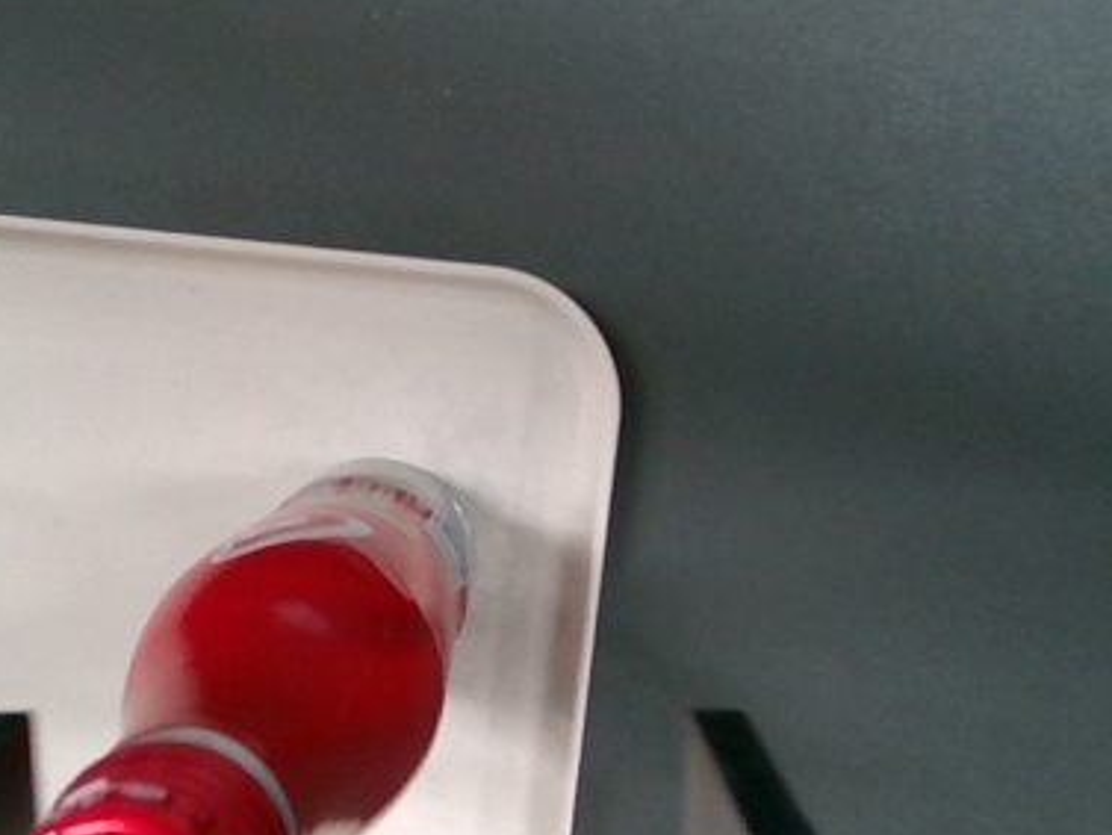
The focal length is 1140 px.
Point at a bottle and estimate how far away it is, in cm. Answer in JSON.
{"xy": [284, 683], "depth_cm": 16.3}
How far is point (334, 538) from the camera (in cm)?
19.2
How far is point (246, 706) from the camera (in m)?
0.159
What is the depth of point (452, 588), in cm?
23.6
